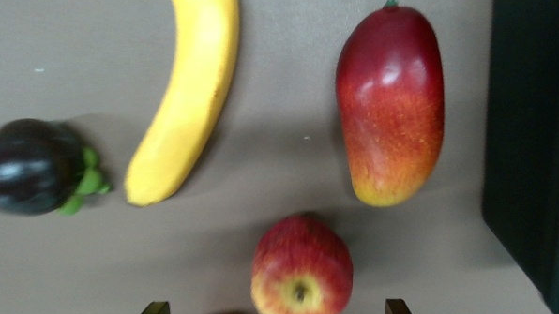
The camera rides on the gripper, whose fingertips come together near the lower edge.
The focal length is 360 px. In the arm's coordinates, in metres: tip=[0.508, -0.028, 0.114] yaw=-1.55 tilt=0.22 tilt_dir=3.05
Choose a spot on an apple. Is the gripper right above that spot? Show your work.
Apple: pixel (302, 272)
Spot straight below the gripper: (289, 230)
Offset right in the image ≈ 0.009 m
Offset up in the image ≈ -0.019 m
Image right, in the arm's axes = (cos(yaw), sin(yaw)) = (cos(-1.55), sin(-1.55)) = (0.021, -1.000)
Image up, in the arm's axes = (-sin(yaw), cos(yaw)) = (1.000, 0.021)
Move = offset right × image right + offset up × image up = 0.009 × (0.021, -1.000) + (-0.019) × (1.000, 0.021) = (-0.019, -0.009) m
New position = tip + move = (0.508, -0.028) + (-0.019, -0.009) = (0.489, -0.037) m
Distance to move = √((-0.019)² + (-0.009)²) = 0.021 m
Lined up (within 0.02 m)? 0.021 ≥ 0.02, so no
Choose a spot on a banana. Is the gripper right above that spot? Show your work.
Banana: pixel (188, 64)
Spot straight below the gripper: (289, 230)
Offset right in the image ≈ -0.056 m
Offset up in the image ≈ 0.106 m
Image right, in the arm's axes = (cos(yaw), sin(yaw)) = (cos(-1.55), sin(-1.55)) = (0.021, -1.000)
Image up, in the arm's axes = (-sin(yaw), cos(yaw)) = (1.000, 0.021)
Move = offset right × image right + offset up × image up = -0.056 × (0.021, -1.000) + 0.106 × (1.000, 0.021) = (0.105, 0.058) m
New position = tip + move = (0.508, -0.028) + (0.105, 0.058) = (0.613, 0.030) m
Distance to move = √(0.105² + 0.058²) = 0.120 m
Lined up (within 0.02 m)? 0.120 ≥ 0.02, so no
